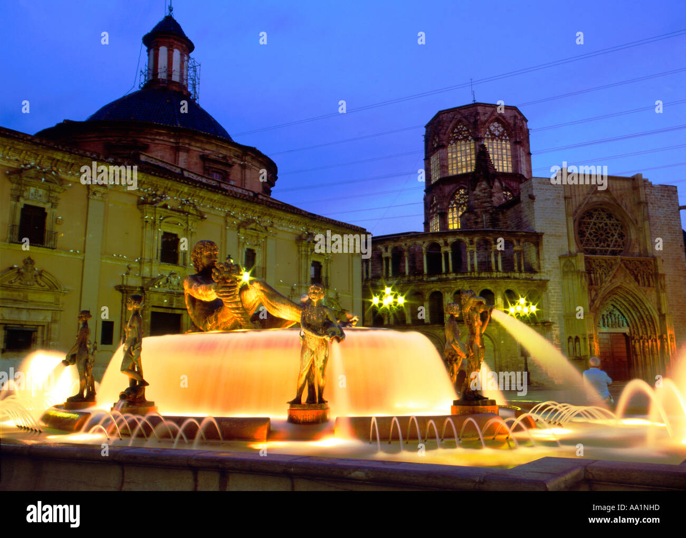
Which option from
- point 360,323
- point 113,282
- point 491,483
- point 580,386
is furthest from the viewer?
point 360,323

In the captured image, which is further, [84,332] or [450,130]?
[450,130]

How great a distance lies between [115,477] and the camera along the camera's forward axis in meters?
4.07

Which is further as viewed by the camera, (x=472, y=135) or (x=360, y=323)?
(x=472, y=135)

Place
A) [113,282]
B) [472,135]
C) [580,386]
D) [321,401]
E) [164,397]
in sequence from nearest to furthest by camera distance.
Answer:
1. [321,401]
2. [164,397]
3. [113,282]
4. [580,386]
5. [472,135]

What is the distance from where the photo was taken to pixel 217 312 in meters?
8.81

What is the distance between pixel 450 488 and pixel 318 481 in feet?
2.82

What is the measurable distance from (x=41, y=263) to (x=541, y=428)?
1852 cm

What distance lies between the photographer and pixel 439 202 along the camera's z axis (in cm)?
4884

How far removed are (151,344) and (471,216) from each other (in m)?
35.3

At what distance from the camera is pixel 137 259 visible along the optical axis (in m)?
22.8

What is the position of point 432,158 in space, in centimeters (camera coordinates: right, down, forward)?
(844, -1045, 5081)

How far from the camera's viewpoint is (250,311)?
339 inches

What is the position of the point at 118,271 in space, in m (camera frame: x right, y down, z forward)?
(-9.17, 0.11, 22.05)

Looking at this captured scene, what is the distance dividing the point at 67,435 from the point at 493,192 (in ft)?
125

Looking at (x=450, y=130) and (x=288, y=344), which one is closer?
(x=288, y=344)

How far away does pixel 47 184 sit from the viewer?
2002cm

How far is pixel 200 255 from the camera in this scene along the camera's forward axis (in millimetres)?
9031

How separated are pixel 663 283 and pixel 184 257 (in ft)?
97.0

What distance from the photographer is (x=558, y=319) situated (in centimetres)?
3309

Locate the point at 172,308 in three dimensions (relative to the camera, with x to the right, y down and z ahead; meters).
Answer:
(-7.49, 1.74, 23.64)

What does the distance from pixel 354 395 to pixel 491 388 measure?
1953 cm
